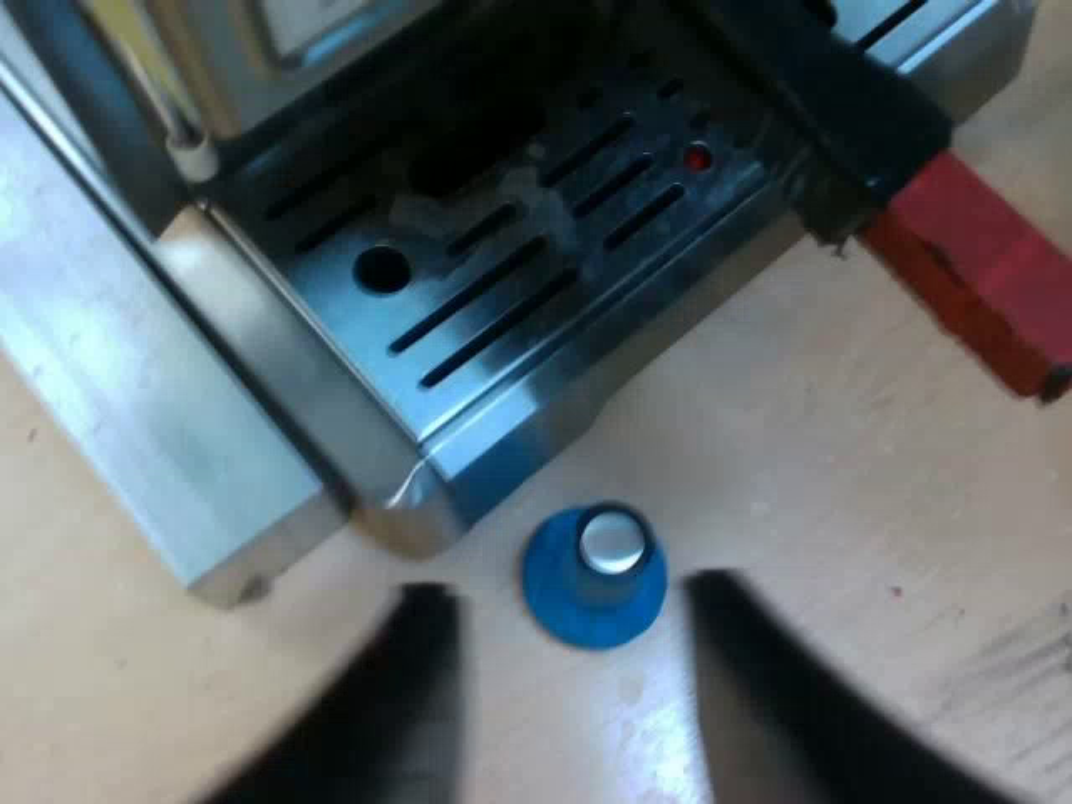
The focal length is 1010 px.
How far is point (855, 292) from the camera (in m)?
0.399
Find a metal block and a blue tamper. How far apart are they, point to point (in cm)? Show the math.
Metal block: at (151, 436), depth ≈ 31.6 cm
Blue tamper: at (595, 575), depth ≈ 29.3 cm
Offset across the image ≈ 14.2 cm
Depth offset = 31.6 - 29.3 = 2.3 cm
Straight-line distance = sqrt(offset across the image^2 + depth offset^2) = sqrt(14.2^2 + 2.3^2) = 14.4 cm
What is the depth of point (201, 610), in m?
0.350
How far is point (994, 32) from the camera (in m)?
0.380
